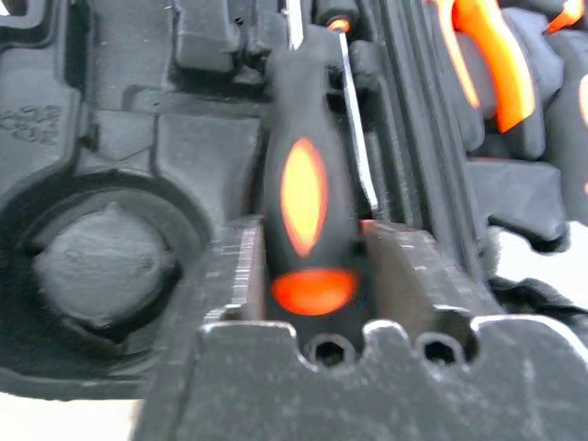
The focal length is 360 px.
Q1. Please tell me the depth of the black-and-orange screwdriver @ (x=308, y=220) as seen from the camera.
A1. Around 10.2 cm.

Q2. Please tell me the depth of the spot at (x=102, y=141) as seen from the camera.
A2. Around 11.5 cm.

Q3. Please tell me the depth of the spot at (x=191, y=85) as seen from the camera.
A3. Around 13.8 cm.

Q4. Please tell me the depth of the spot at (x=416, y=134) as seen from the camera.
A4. Around 13.8 cm.

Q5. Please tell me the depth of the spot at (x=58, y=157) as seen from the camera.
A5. Around 10.4 cm.

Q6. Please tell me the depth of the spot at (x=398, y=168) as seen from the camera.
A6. Around 13.8 cm.

